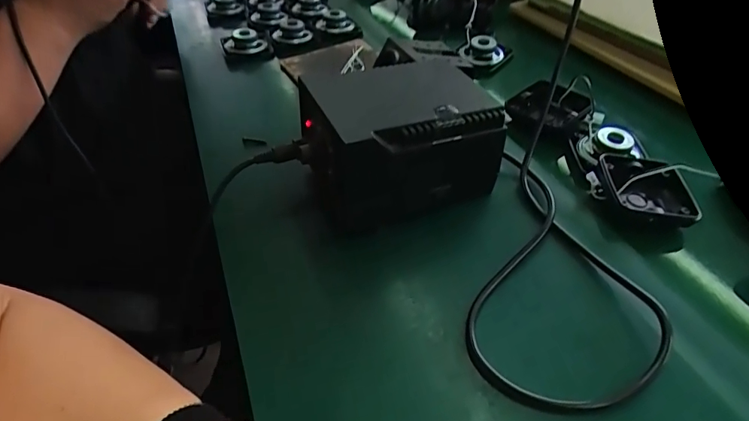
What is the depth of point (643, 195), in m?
0.362
